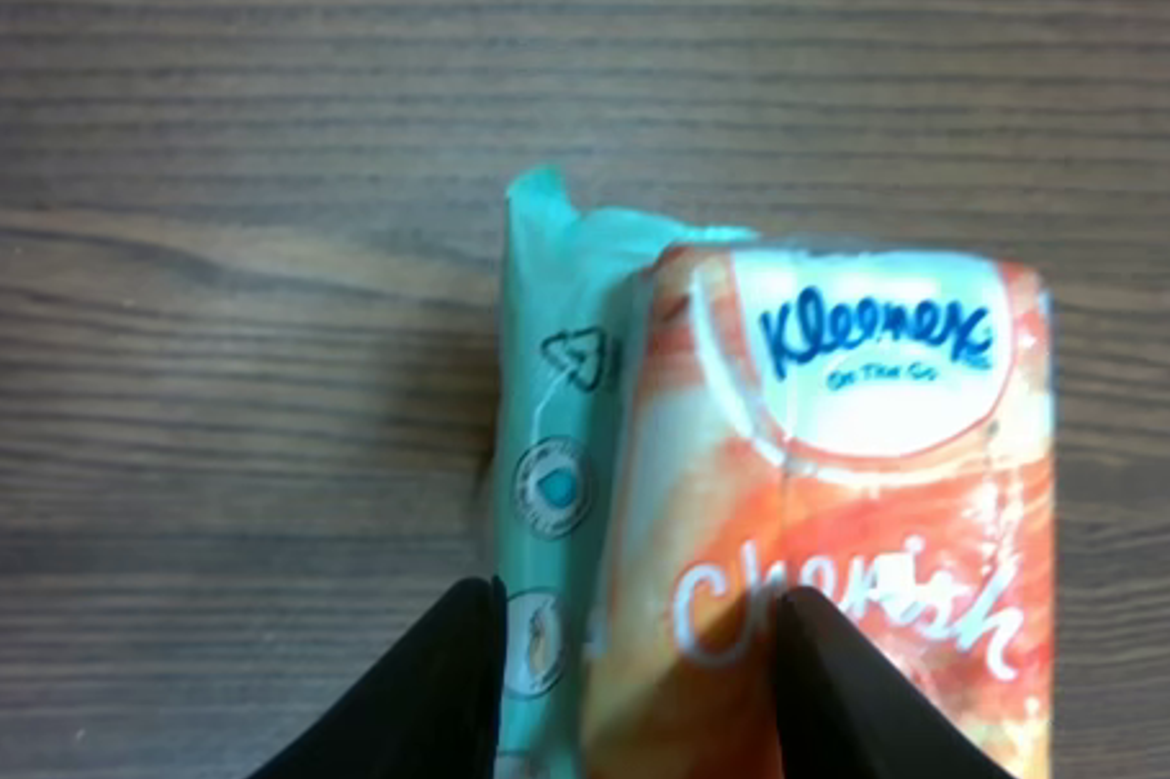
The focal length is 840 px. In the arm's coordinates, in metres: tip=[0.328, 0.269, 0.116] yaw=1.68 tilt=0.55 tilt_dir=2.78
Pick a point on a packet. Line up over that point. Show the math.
Packet: at (839, 440)
Spot straight below the gripper: (644, 626)
Offset right in the image ≈ 0.020 m
Offset up in the image ≈ 0.021 m
Image right, in the arm's axes = (cos(yaw), sin(yaw)) = (cos(1.68), sin(1.68)) = (-0.109, 0.994)
Image up, in the arm's axes = (-sin(yaw), cos(yaw)) = (-0.994, -0.109)
Move = offset right × image right + offset up × image up = 0.020 × (-0.109, 0.994) + 0.021 × (-0.994, -0.109) = (-0.023, 0.018) m
Goal = tip + move = (0.328, 0.269) + (-0.023, 0.018) = (0.305, 0.287) m
Distance to move = √((-0.023)² + 0.018²) = 0.029 m
Lined up to begin with (within 0.02 m)? 0.029 ≥ 0.02, so no
